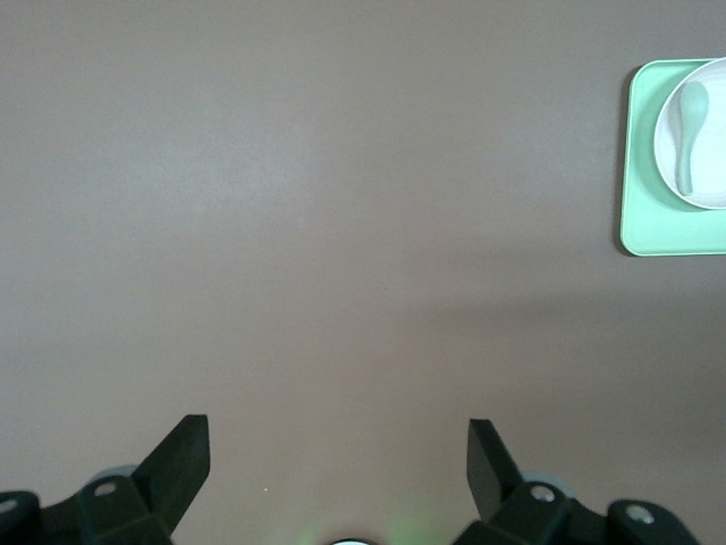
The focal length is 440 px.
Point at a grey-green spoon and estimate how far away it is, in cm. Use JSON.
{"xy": [694, 95], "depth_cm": 58.0}
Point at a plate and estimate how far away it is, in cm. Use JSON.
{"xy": [709, 150], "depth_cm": 59.8}
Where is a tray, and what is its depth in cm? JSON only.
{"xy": [659, 224], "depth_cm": 62.5}
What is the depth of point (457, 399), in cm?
67.5
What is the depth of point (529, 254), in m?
0.641
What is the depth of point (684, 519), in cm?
70.1
